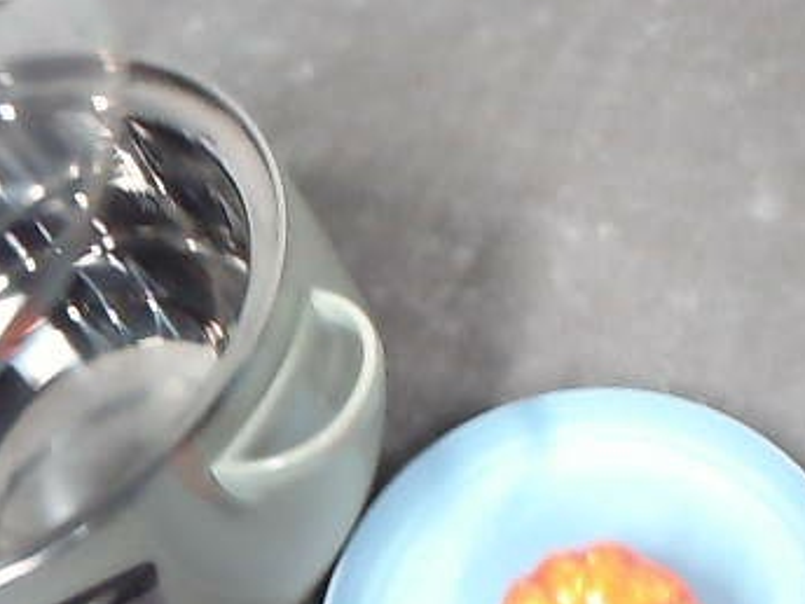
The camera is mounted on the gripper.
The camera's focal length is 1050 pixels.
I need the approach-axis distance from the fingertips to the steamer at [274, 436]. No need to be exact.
19 centimeters more.
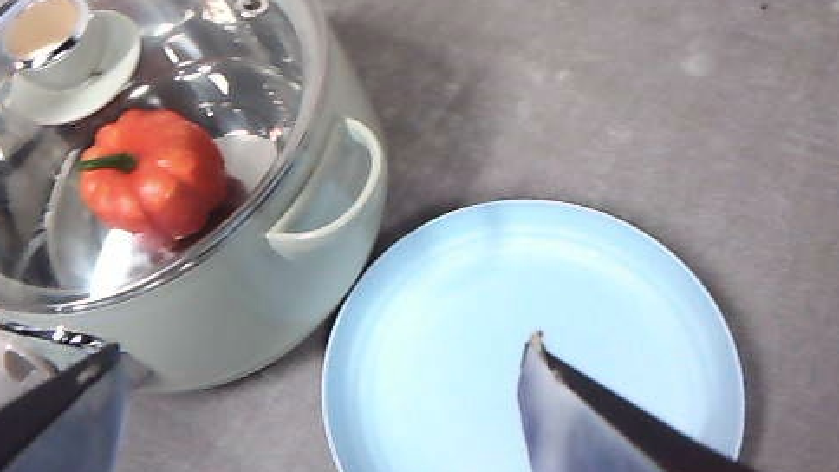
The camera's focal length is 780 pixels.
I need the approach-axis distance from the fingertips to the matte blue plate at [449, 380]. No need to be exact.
24 centimeters more.
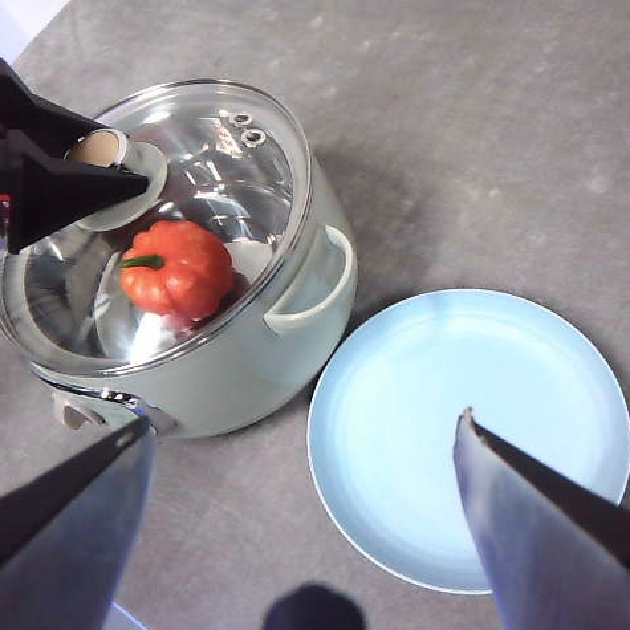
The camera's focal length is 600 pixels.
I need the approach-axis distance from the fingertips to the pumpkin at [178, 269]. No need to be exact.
28 centimeters more.
